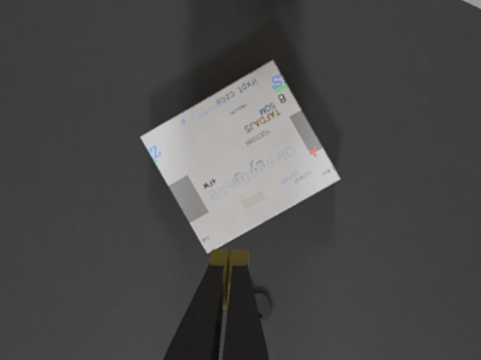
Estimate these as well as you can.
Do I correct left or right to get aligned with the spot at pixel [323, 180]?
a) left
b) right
b)
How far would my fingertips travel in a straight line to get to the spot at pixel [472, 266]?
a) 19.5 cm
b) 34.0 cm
a)
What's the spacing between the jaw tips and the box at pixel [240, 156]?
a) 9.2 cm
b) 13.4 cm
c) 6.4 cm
a)
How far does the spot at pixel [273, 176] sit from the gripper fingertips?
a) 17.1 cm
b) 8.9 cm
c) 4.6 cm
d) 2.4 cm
b)
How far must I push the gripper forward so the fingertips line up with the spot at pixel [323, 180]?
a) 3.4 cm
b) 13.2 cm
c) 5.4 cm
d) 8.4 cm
d)
